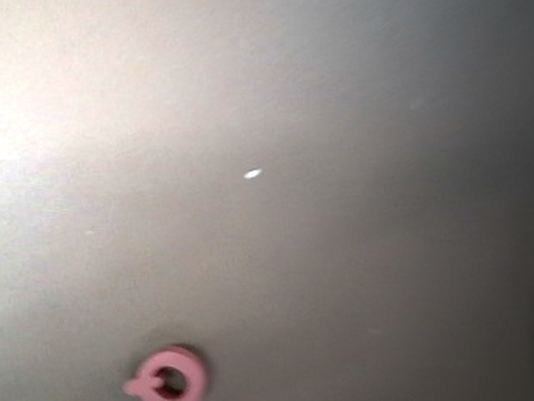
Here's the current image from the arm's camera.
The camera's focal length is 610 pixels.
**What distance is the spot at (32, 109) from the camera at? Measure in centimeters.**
27.7

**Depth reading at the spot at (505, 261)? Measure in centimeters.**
28.8

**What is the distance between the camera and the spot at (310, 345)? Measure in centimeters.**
29.5

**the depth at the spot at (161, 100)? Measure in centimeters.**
27.7

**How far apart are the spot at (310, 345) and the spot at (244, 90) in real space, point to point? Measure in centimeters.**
12.6

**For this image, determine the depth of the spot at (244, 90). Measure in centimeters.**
27.6

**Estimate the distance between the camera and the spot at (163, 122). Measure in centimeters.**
27.8

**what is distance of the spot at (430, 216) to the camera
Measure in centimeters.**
28.5

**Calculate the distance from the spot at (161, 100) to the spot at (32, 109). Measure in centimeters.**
6.1

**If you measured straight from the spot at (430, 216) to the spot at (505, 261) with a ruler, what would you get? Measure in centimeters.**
4.2

